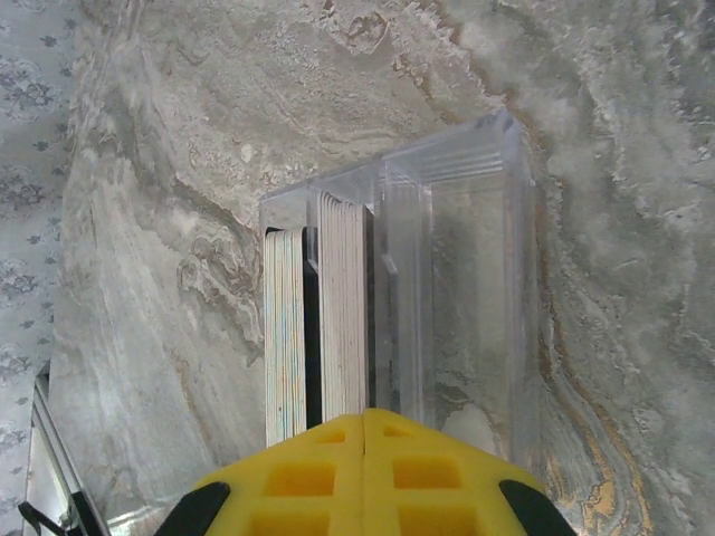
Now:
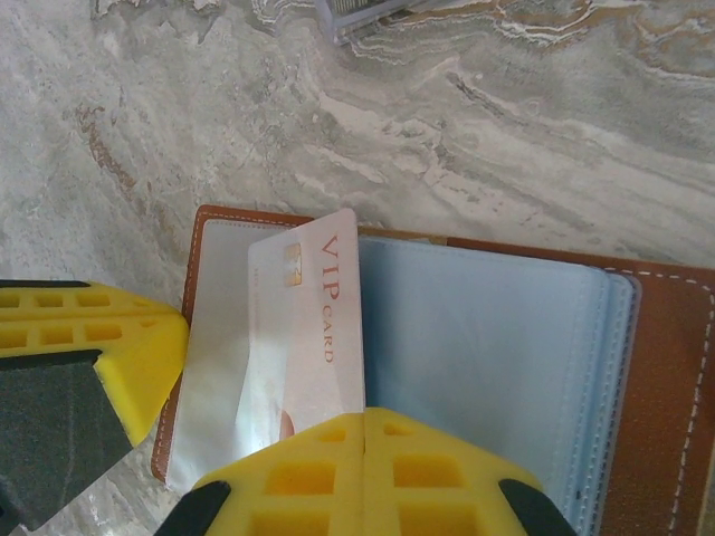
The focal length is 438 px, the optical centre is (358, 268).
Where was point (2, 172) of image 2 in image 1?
[126, 357]
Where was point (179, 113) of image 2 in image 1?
[236, 409]
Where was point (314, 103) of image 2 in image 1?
hidden
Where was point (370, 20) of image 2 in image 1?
hidden
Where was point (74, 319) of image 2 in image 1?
out of view
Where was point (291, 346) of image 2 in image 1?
out of view
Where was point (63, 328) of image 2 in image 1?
out of view
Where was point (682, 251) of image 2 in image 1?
out of view
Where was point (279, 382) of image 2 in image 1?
out of view
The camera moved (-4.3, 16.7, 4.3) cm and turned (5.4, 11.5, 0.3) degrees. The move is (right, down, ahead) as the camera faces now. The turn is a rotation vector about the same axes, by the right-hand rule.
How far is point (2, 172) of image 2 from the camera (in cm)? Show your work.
In image 1: (126, 357)
Lens distortion: small
Without the rotation = (126, 357) rotated by (-5.4, -11.5, -0.3) degrees = (-10, 419)
Disparity in y = 419 - 172 = 247 px
Pixels from centre = 419 - 268 = 151 px
Depth = (focal length · move down - pixels from centre · move ahead) / disparity = (438 · 16.7 - 151 · 4.3) / 247 = (7314.6 - 649.3) / 247 = 6665.3 / 247 = 27.0 cm
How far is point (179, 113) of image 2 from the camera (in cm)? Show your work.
In image 1: (236, 409)
Lens distortion: small
Without the rotation = (236, 409) rotated by (-5.4, -11.5, -0.3) degrees = (128, 471)
Disparity in y = 471 - 113 = 358 px
Pixels from centre = 471 - 268 = 203 px
Depth = (focal length · move down - pixels from centre · move ahead) / disparity = (438 · 16.7 - 203 · 4.3) / 358 = (7314.6 - 872.9) / 358 = 6441.7 / 358 = 18.0 cm
